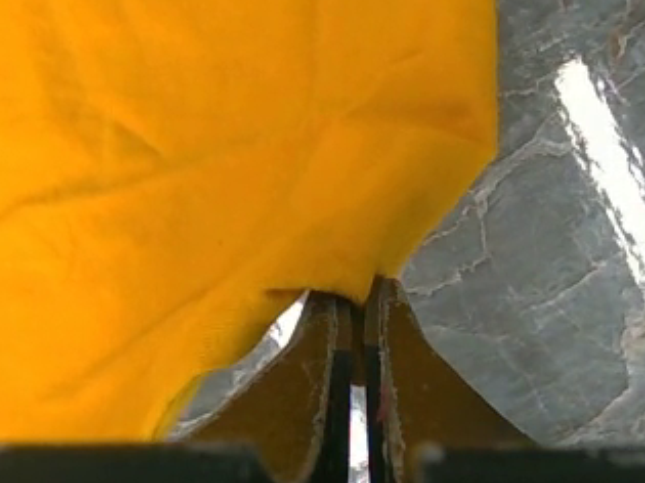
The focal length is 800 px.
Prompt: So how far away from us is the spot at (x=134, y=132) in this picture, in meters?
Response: 0.24 meters

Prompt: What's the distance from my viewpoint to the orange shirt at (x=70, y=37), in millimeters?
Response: 233 millimeters

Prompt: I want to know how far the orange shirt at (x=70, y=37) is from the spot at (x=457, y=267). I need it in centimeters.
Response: 13 centimeters

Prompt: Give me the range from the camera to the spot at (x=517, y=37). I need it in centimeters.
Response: 21 centimeters

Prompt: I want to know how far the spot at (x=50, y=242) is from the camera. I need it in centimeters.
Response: 25 centimeters

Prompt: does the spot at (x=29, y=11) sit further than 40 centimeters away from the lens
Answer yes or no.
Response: No

